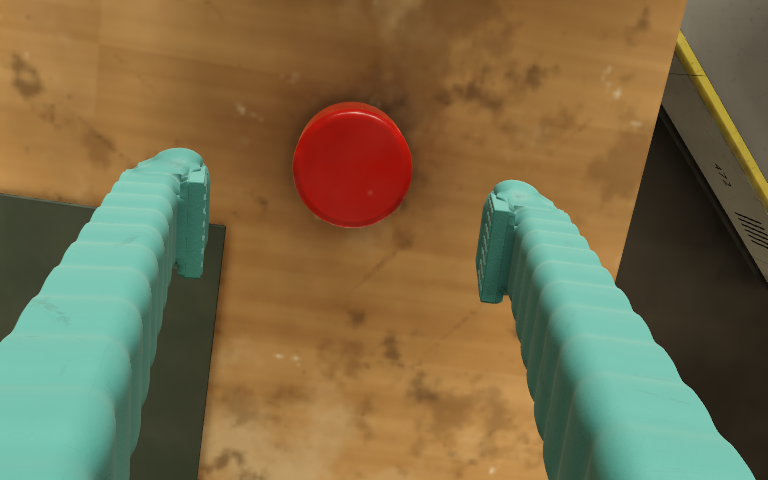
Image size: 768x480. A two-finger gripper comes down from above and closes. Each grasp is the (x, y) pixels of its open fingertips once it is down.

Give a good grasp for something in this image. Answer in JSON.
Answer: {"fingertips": [[277, 167], [424, 155]]}

